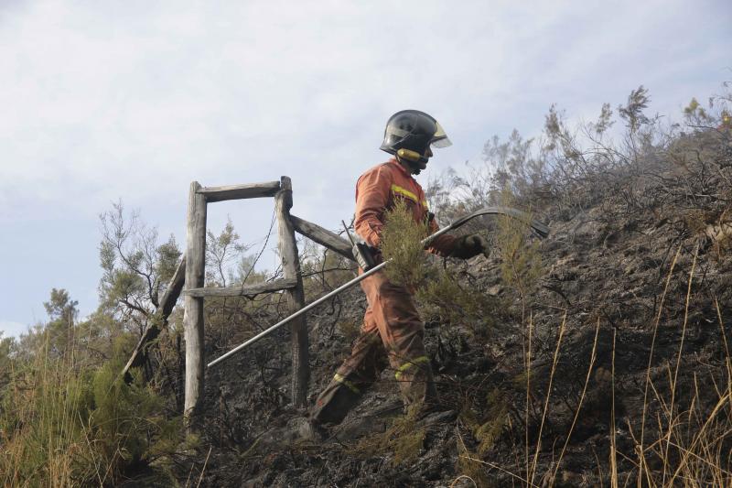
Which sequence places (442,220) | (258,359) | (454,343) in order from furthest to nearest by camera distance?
1. (442,220)
2. (258,359)
3. (454,343)

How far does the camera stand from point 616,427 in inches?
149

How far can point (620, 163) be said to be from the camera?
27.3 feet

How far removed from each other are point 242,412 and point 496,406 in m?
3.23

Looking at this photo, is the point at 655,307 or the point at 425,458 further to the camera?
the point at 655,307

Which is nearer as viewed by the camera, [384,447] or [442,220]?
[384,447]

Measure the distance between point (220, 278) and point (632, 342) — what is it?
216 inches

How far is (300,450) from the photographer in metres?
4.64

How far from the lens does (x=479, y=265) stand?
7.33 metres

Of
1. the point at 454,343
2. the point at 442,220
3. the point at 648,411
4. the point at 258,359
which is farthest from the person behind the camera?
the point at 442,220

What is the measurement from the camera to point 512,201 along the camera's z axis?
8992 mm

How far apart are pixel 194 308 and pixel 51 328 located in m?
4.83

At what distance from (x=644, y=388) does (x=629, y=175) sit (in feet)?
14.6

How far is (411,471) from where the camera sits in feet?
13.0

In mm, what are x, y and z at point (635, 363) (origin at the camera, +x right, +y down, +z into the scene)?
(1764, 779, 4461)

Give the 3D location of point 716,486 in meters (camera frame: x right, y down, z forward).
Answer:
(1.56, 1.08, 3.03)

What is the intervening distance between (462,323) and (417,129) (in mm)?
2158

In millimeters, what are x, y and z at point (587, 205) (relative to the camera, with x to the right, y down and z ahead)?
(2590, -449, 7953)

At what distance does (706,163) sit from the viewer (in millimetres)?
6770

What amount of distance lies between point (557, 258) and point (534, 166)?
3235 millimetres

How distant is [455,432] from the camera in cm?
417

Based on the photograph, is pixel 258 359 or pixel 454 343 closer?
pixel 454 343

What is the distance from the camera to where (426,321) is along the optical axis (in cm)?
633
